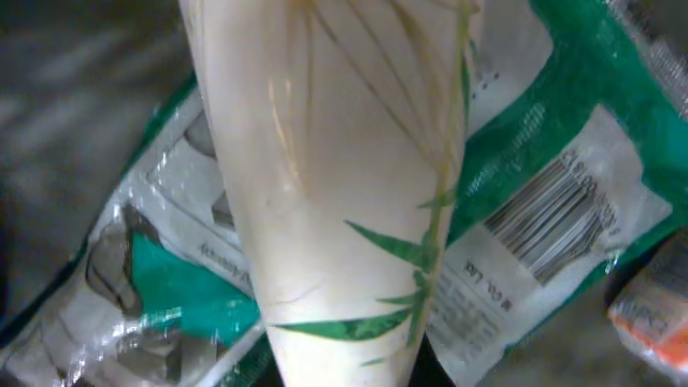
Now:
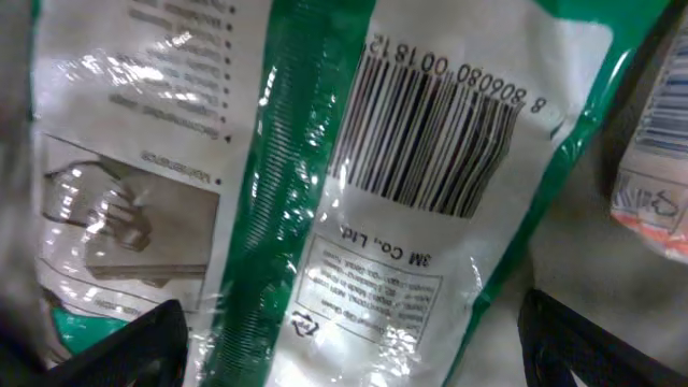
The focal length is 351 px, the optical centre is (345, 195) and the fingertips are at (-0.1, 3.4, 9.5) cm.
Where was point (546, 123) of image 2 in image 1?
[607, 243]
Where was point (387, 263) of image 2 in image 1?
[485, 301]
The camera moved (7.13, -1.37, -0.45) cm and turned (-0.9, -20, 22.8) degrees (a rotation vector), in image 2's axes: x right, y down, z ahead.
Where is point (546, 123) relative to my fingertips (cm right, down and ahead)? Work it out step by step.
Match in image 1: (607, 243)
Lens distortion: small
Without the rotation = (607, 243) rotated by (0.9, 20, -22.8) degrees = (873, 73)
Parallax in x = 873 - 546 = 327 px
Pixels from centre = 873 - 345 = 528 px
Depth = (focal length * move right - pixels from centre * move ahead) / parallax = (351 * 7.13 - 528 * (-0.45)) / 327 = (2502.63 - (-237.6)) / 327 = 2740.23 / 327 = 8.4 cm
Right of the camera = (x - centre x) * depth / focal length = (546 - 345) * 8.4 / 351 = 4.8 cm
Down from the camera = (y - centre y) * depth / focal length = (123 - 195) * 8.4 / 351 = -1.7 cm
Offset = (right, down, depth) - fingertips = (4.8, -1.7, 8.4) - (-0.1, 3.4, 9.5) = (4.9, -5.1, -1.1) cm
Would closing now pinch that exact spot? no
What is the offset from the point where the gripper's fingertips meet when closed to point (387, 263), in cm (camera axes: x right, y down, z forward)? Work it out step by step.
Match in image 1: (485, 301)
Lens distortion: small
Without the rotation = (485, 301) rotated by (0.9, 20, -22.8) degrees = (696, 215)
Parallax in x = 696 - 387 = 309 px
Pixels from centre = 696 - 345 = 351 px
Depth = (focal length * move right - pixels from centre * move ahead) / parallax = (351 * 7.13 - 351 * (-0.45)) / 309 = (2502.63 - (-157.95)) / 309 = 2660.58 / 309 = 8.6 cm
Right of the camera = (x - centre x) * depth / focal length = (387 - 345) * 8.6 / 351 = 1.0 cm
Down from the camera = (y - centre y) * depth / focal length = (263 - 195) * 8.6 / 351 = 1.7 cm
Offset = (right, down, depth) - fingertips = (1.0, 1.7, 8.6) - (-0.1, 3.4, 9.5) = (1.1, -1.7, -0.9) cm
Would closing now pinch that exact spot? no
